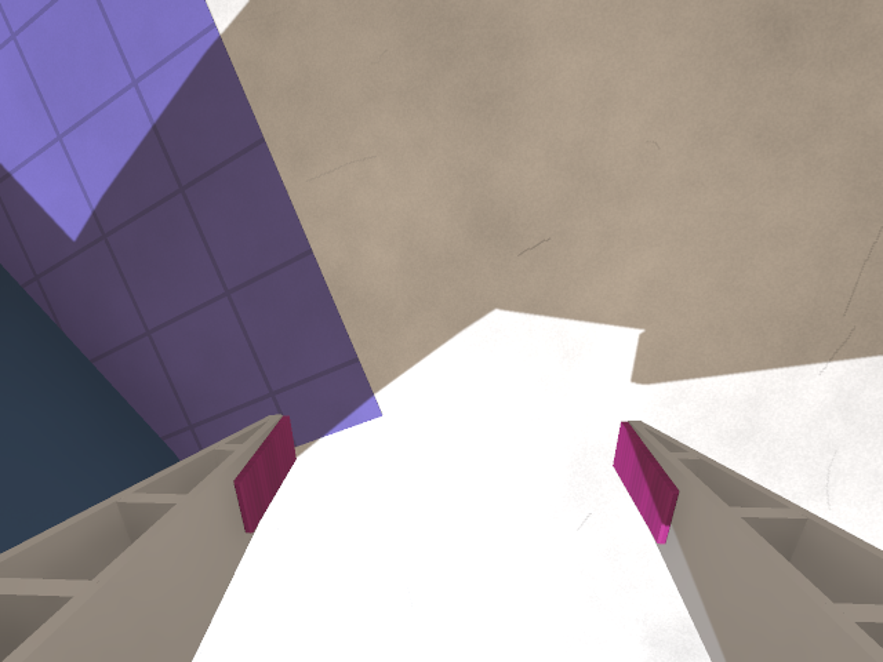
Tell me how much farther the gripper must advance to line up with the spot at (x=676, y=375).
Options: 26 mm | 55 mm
26 mm
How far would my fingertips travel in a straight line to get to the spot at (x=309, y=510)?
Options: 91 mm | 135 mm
91 mm
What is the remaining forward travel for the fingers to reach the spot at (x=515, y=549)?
20 mm
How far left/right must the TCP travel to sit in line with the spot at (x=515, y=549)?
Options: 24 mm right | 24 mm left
24 mm right
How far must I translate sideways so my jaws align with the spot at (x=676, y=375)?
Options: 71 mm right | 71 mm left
71 mm right
